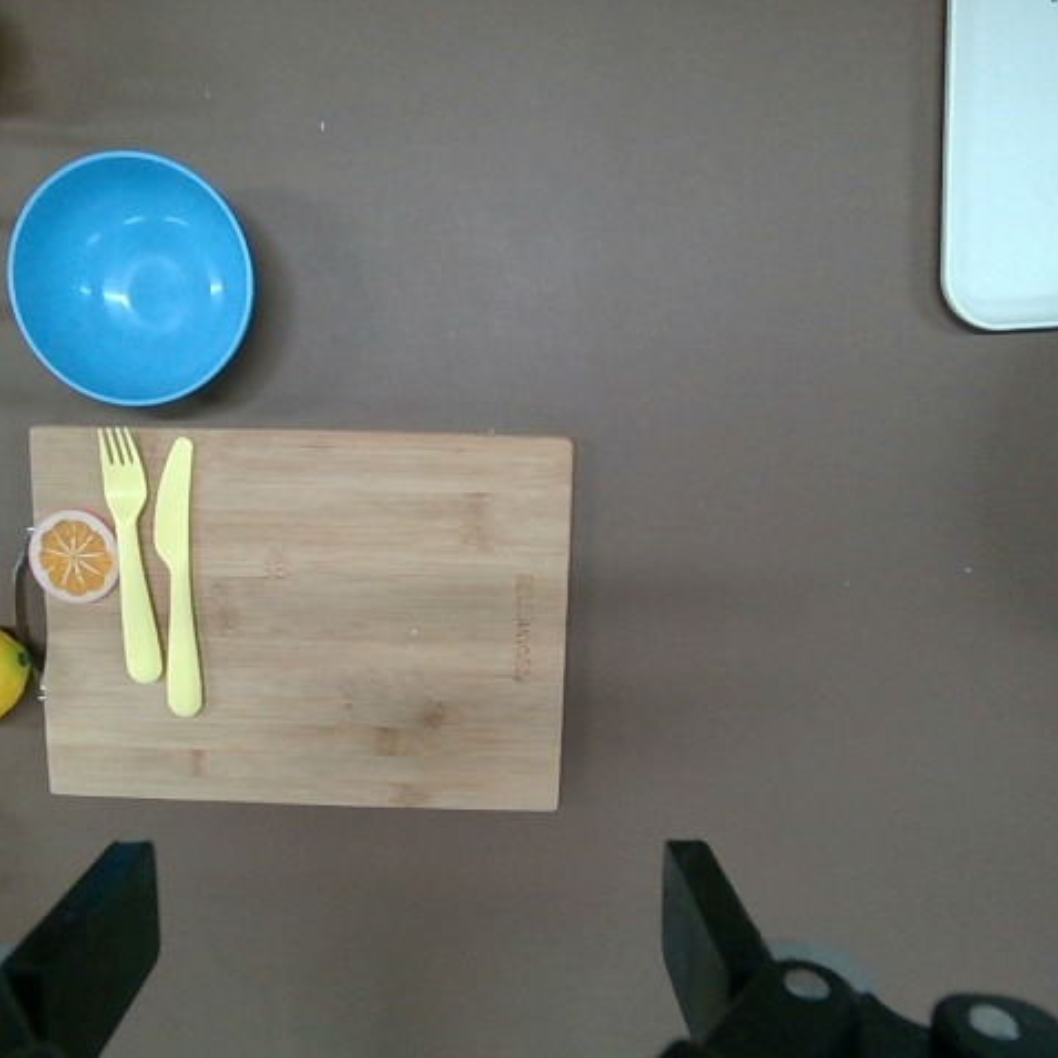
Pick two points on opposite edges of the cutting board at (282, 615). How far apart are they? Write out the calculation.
Physical span ~ 32.2 cm
Edges: (47, 609), (564, 624)
Apparent span = sqrt((564 - 47)**2 + (624 - 609)**2) = 517 px
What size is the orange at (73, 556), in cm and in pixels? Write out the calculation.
Physical span ~ 5.7 cm
Edges: (73, 511), (73, 602)
Apparent span = 602 - 511 = 91 px
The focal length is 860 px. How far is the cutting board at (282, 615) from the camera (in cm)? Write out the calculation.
Depth = focal length * physical span / apparent span = 860 * 32.2 / 517 = 53.6 cm
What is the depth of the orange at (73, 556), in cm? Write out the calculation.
Depth = focal length * physical span / apparent span = 860 * 5.7 / 91 = 53.9 cm
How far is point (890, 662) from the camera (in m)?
0.54
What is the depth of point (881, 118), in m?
0.49
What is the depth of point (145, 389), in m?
0.49
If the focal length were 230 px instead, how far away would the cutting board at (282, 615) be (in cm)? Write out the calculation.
Depth = focal length * physical span / apparent span = 230 * 32.2 / 517 = 14.3 cm
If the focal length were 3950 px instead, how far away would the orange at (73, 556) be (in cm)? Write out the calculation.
Depth = focal length * physical span / apparent span = 3950 * 5.7 / 91 = 247.4 cm
